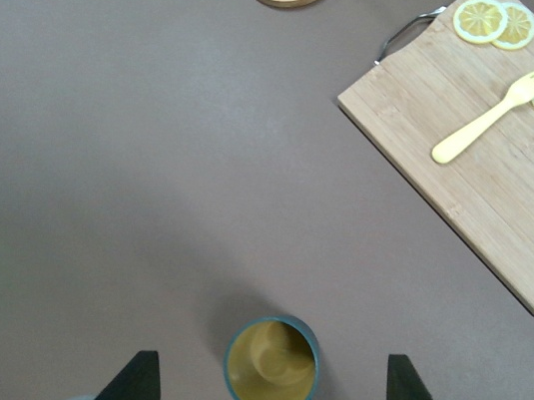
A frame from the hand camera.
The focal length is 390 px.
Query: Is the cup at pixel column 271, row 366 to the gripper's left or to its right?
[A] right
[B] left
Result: [B]
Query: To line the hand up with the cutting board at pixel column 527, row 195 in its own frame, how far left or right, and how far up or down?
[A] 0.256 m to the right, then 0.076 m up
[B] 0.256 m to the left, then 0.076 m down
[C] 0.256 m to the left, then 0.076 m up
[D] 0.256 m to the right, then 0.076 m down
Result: [A]
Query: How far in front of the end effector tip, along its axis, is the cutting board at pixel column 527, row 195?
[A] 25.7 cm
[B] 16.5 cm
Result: [A]
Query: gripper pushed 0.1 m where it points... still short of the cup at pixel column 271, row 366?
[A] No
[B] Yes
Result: [B]
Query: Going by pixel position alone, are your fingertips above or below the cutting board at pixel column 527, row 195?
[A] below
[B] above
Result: [A]
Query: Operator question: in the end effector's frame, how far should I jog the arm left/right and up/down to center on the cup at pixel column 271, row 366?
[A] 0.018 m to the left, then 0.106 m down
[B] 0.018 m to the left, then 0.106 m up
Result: [A]
